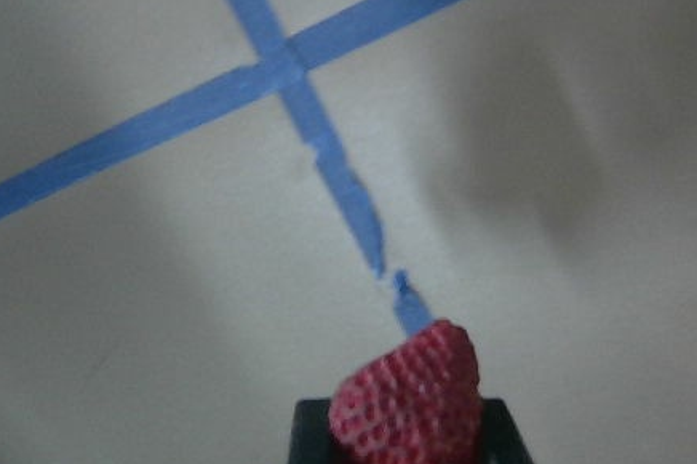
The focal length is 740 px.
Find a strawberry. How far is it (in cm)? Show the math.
Pixel: (403, 416)
Endpoints: (338, 444), (478, 426)
Size in the image = √((478 − 338)² + (444 − 426)²) = 141 px
Actual size ≈ 2.5 cm
Distance from the camera = focal length × actual size ÷ size in the image = 740 × 2.5 ÷ 141 = 13.1 cm
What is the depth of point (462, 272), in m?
0.196
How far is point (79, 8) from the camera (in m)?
0.198
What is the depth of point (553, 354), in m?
0.198
